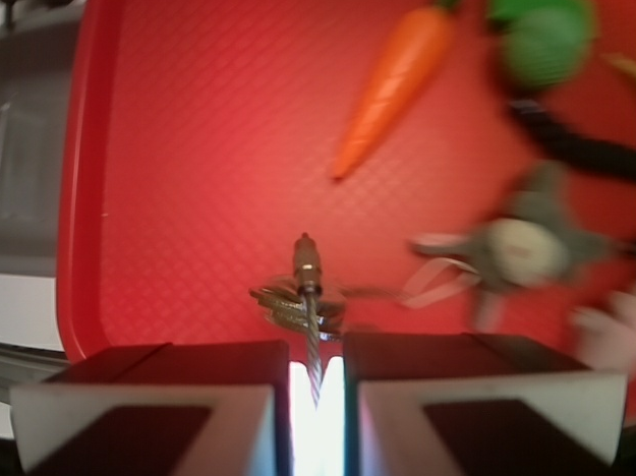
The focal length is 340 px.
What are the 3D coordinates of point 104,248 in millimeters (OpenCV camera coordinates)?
(-136, 7, 204)

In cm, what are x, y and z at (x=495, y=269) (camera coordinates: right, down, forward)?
(9.7, 1.7, 18.3)

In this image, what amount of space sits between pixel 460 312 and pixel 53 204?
0.276m

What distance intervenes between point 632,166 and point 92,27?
0.350 meters

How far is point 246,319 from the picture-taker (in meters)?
0.202

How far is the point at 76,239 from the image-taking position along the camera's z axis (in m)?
0.191

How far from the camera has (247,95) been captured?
0.677 feet

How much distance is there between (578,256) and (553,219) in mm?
28

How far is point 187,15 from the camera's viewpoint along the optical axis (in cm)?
20.8

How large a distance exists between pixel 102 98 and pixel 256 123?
10.2 centimetres

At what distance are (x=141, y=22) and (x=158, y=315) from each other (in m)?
0.192

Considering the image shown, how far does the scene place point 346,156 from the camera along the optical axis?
19.5 centimetres

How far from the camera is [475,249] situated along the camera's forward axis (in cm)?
18.7

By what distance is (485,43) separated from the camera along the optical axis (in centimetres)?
20.5

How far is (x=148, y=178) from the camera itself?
0.206 meters

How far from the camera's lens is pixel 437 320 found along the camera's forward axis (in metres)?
0.200

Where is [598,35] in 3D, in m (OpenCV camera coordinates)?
(0.188, -0.136, 0.204)

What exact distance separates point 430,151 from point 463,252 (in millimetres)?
64
